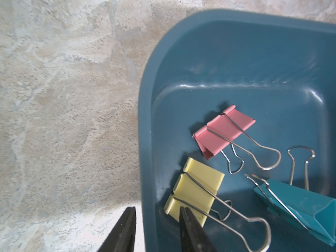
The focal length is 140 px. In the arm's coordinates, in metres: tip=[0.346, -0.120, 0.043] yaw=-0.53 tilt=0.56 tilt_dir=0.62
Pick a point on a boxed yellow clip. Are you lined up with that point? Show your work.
Boxed yellow clip: at (196, 189)
Going straight down, the gripper lands at: (154, 192)
Gap right in the picture ~ 0.032 m
Gap up in the picture ~ 0.004 m
Picture right, in the arm's axes = (cos(yaw), sin(yaw)) = (cos(-0.53), sin(-0.53)) = (0.863, -0.506)
Picture up, in the arm's axes = (-sin(yaw), cos(yaw)) = (0.506, 0.863)
Move = gap right * picture right + gap up * picture up = 0.032 * (0.863, -0.506) + 0.004 * (0.506, 0.863) = (0.030, -0.013) m
New position = tip + move = (0.346, -0.120) + (0.030, -0.013) = (0.376, -0.133) m
Length of the move = sqrt(0.030**2 + (-0.013)**2) = 0.033 m
Lined up (within 0.02 m)? 0.033 >= 0.02, so no
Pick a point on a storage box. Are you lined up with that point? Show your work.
Storage box: at (246, 55)
Going straight down, the gripper lands at: (154, 192)
Gap right in the picture ~ 0.065 m
Gap up in the picture ~ 0.102 m
Picture right, in the arm's axes = (cos(yaw), sin(yaw)) = (cos(-0.53), sin(-0.53)) = (0.863, -0.506)
Picture up, in the arm's axes = (-sin(yaw), cos(yaw)) = (0.506, 0.863)
Move = gap right * picture right + gap up * picture up = 0.065 * (0.863, -0.506) + 0.102 * (0.506, 0.863) = (0.108, 0.055) m
New position = tip + move = (0.346, -0.120) + (0.108, 0.055) = (0.454, -0.065) m
Length of the move = sqrt(0.108**2 + 0.055**2) = 0.121 m
Lined up (within 0.02 m)? 0.121 >= 0.02, so no
